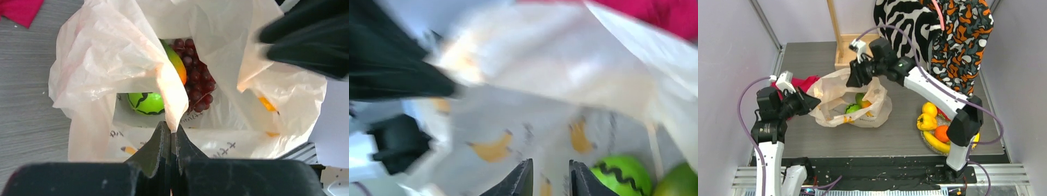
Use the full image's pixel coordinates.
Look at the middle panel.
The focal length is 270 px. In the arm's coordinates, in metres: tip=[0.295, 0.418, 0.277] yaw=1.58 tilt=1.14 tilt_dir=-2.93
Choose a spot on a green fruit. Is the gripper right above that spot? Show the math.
Green fruit: at (622, 181)
Where the gripper would land: (619, 184)
Gap right in the picture ≈ 0.004 m
Gap up in the picture ≈ 0.003 m
Picture right, in the arm's axes = (cos(yaw), sin(yaw)) = (cos(1.58), sin(1.58)) = (-0.009, 1.000)
Picture up, in the arm's axes = (-sin(yaw), cos(yaw)) = (-1.000, -0.009)
Move = gap right * picture right + gap up * picture up = 0.004 * (-0.009, 1.000) + 0.003 * (-1.000, -0.009) = (-0.003, 0.004) m
Target = tip + move = (0.295, 0.418) + (-0.003, 0.004) = (0.292, 0.422) m
Distance to move = sqrt((-0.003)^2 + 0.004^2) = 0.005 m
Lined up (within 0.02 m)? 0.005 < 0.02, so yes
